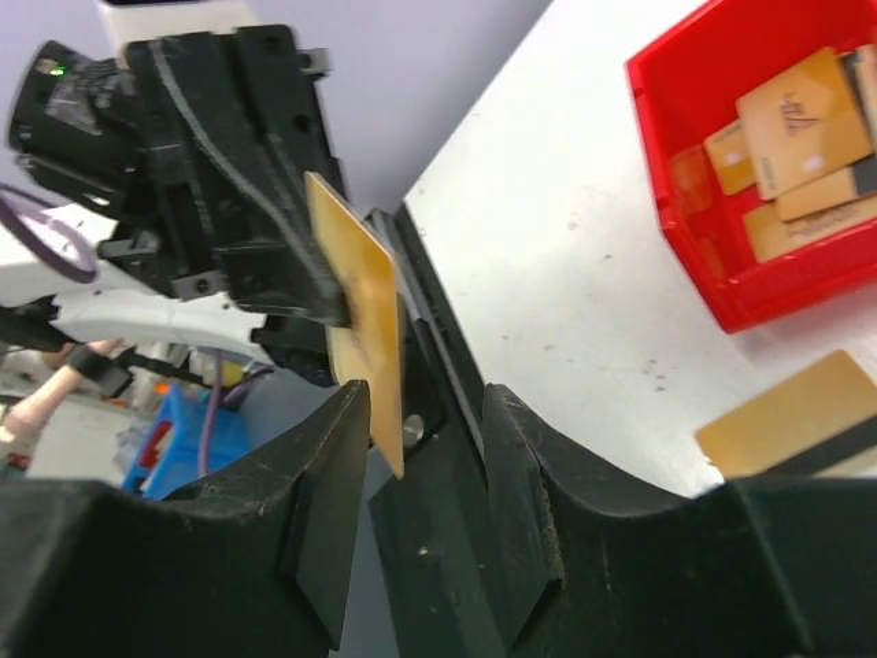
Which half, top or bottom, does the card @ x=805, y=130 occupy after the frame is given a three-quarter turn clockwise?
Top
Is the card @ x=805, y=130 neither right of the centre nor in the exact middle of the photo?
No
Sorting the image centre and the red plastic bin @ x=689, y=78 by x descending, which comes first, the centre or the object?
The object
